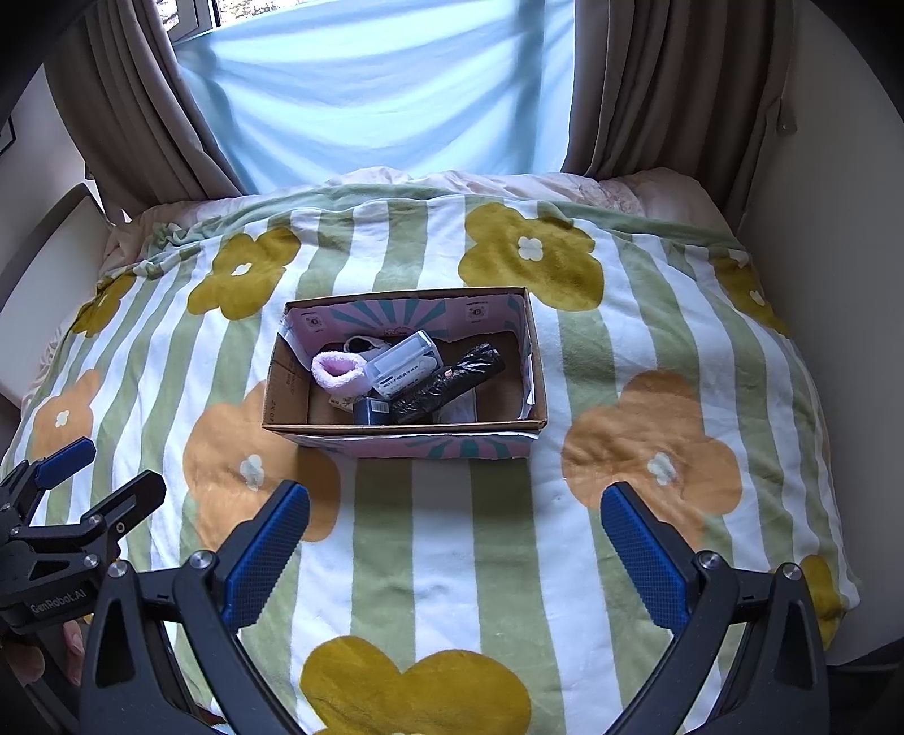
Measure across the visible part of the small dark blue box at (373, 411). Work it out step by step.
True size ≈ 4.8 cm
Edge pixels: (352, 411), (390, 411)
Size in the image = 390 − 352 = 38 px
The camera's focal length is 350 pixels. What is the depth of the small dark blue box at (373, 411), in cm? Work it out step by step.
Depth = focal length × true size ÷ size in the image = 350 × 4.8 ÷ 38 = 44.2 cm
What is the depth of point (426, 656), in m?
0.285
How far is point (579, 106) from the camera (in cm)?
56.3
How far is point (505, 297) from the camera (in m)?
0.405
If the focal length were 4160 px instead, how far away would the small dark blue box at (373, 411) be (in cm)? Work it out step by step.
Depth = focal length × true size ÷ size in the image = 4160 × 4.8 ÷ 38 = 525.5 cm
